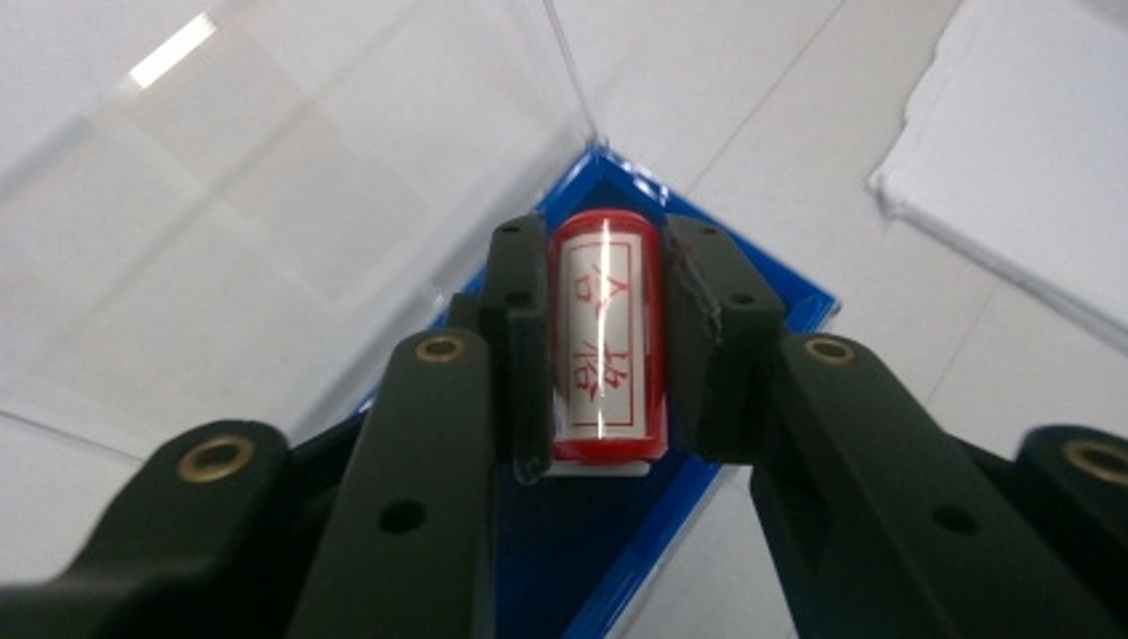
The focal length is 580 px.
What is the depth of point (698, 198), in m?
0.184
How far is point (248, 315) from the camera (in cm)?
17.4
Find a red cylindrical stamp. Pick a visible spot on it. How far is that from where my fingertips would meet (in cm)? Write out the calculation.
Where the fingertips would meet: pixel (589, 294), depth ≈ 10.8 cm
Red cylindrical stamp: pixel (605, 262), depth ≈ 10.7 cm
Ahead = object depth − fingertip depth = 10.7 − 10.8 = -0.1 cm
Right of the fingertips ≈ 0.3 cm
Down from the fingertips ≈ -0.6 cm
Straight-line distance = √(ahead² + right² + down²) = √((-0.1)² + 0.3² + (-0.6)²) = 0.7 cm
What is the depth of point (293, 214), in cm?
18.5
